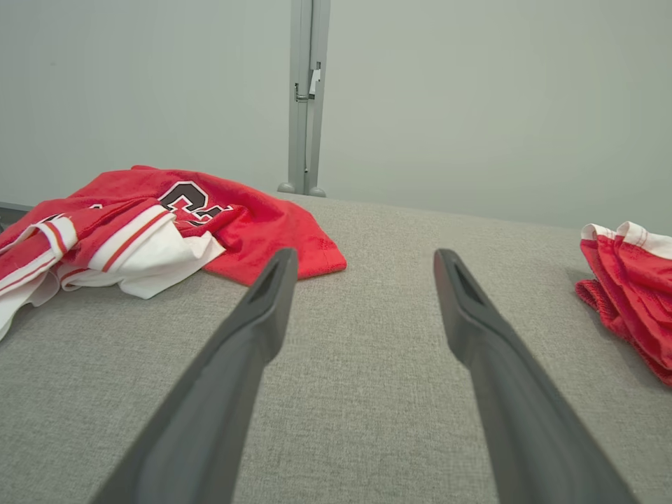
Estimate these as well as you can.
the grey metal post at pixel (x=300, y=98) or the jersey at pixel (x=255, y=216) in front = The jersey.
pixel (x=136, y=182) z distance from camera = 33.9 cm.
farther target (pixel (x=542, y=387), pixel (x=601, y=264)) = Pixel (x=601, y=264).
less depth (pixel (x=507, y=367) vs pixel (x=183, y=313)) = Pixel (x=507, y=367).
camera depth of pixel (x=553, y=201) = 68.6 cm.
